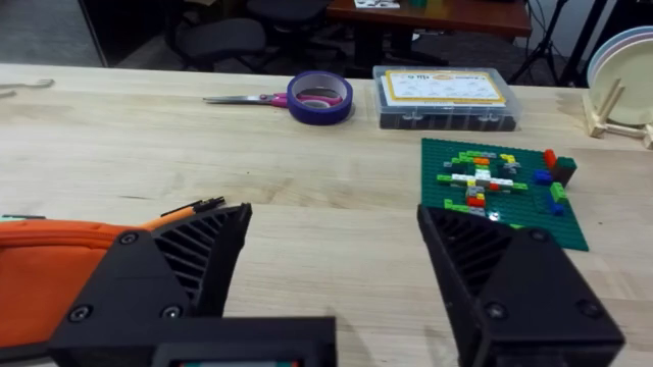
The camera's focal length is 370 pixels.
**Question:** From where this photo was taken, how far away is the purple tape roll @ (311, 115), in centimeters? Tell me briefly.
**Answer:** The purple tape roll @ (311, 115) appears at a camera distance of 51.5 cm.

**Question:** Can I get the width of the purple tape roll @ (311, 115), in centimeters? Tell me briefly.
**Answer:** Measured across, the purple tape roll @ (311, 115) comes to 9.1 cm.

